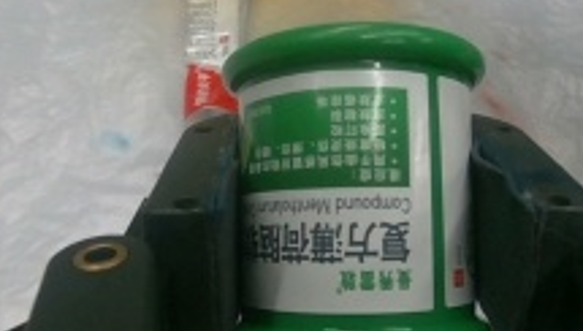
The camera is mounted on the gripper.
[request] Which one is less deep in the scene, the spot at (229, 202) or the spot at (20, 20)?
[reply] The spot at (229, 202) sits closer.
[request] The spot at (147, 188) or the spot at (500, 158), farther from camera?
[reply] The spot at (147, 188), I'd say.
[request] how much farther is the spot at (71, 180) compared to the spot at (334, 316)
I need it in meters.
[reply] 0.121 m farther.
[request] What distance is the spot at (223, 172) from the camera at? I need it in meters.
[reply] About 0.091 m.
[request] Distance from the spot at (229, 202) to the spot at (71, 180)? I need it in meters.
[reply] ~0.133 m
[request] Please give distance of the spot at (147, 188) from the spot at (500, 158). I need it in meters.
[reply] They're about 0.140 m apart.
